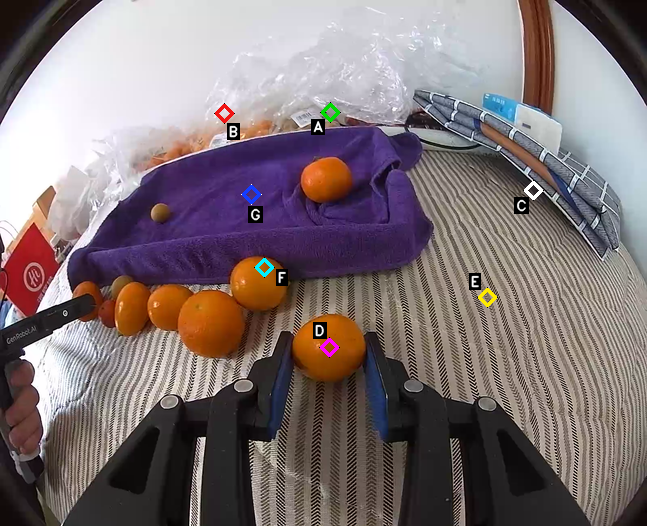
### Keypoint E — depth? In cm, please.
13.5

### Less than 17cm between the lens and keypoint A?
no

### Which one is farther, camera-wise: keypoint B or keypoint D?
keypoint B

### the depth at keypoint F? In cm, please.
13.7

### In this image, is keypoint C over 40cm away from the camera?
no

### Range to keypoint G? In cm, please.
23.8

